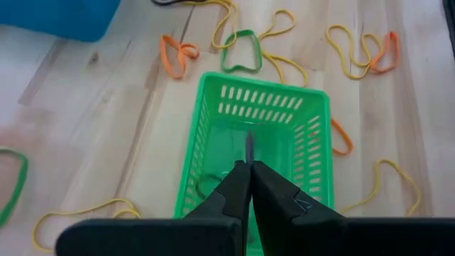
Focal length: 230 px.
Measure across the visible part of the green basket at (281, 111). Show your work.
True size ~ 11.3 cm
Opposite edges: (188, 144), (330, 139)
Size in the image = sqrt((330 - 188)**2 + (144 - 139)**2) = 142 px
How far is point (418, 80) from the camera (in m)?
0.294
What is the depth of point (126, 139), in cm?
22.3
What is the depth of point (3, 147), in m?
0.205
